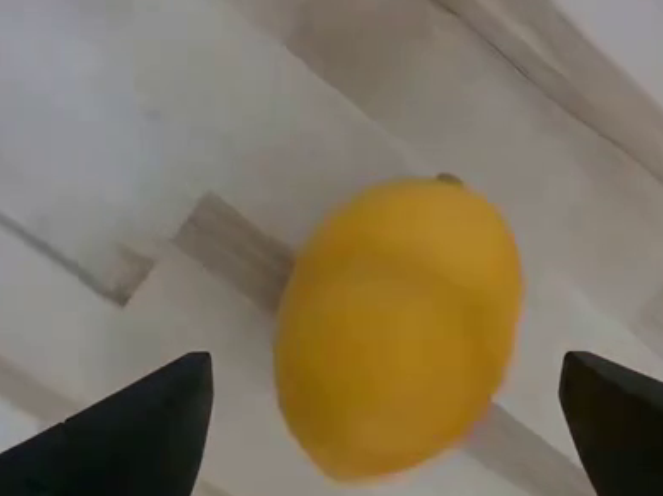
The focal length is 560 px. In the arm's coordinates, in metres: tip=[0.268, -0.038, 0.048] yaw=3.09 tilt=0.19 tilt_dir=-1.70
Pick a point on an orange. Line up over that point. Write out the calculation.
Orange: at (394, 324)
Going straight down, the gripper lands at: (397, 371)
Offset right in the image ~ -0.002 m
Offset up in the image ~ 0.010 m
Image right, in the arm's axes = (cos(yaw), sin(yaw)) = (cos(3.09), sin(3.09)) = (-0.999, 0.052)
Image up, in the arm's axes = (-sin(yaw), cos(yaw)) = (-0.052, -0.999)
Move = offset right * image right + offset up * image up = -0.002 * (-0.999, 0.052) + 0.010 * (-0.052, -0.999) = (0.001, -0.010) m
New position = tip + move = (0.268, -0.038) + (0.001, -0.010) = (0.269, -0.048) m
Length of the move = sqrt(0.001**2 + (-0.010)**2) = 0.010 m
Lined up before the move (within 0.02 m)? 0.010 < 0.02, so yes
